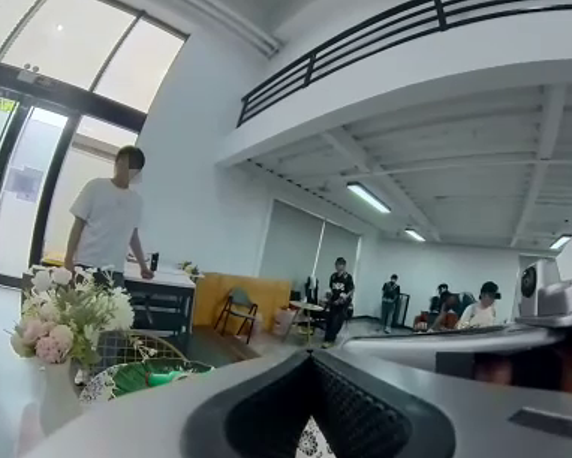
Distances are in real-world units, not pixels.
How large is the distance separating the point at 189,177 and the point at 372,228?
469.6cm

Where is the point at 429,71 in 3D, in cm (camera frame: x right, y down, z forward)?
(90.2, -104.5, 114.1)

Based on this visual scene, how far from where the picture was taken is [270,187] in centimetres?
413.2

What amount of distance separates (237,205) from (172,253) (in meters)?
1.268

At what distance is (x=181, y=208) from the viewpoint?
3.129 m

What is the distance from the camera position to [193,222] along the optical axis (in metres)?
3.250

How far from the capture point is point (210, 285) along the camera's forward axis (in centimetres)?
333.4

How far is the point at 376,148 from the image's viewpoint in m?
2.524

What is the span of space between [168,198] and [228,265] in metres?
1.389

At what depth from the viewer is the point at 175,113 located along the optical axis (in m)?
3.011

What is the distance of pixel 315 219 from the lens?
4935 mm

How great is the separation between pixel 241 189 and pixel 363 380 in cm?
383.6

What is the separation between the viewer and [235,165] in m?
3.662

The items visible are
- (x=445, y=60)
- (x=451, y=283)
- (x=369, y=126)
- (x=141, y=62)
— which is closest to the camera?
(x=445, y=60)

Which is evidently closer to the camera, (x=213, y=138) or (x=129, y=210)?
(x=129, y=210)

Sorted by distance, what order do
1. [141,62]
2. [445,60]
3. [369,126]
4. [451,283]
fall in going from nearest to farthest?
[445,60] → [369,126] → [141,62] → [451,283]

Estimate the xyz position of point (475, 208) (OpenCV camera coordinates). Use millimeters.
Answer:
(3252, -392, 3158)

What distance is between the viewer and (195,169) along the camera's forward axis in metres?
3.241

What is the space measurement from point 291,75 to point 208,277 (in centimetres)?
310.1

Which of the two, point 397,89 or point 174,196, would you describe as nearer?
point 397,89

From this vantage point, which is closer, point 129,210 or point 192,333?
point 129,210

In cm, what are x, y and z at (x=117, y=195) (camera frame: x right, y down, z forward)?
(-109.7, -22.8, 130.2)

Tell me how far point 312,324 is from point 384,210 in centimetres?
254.0
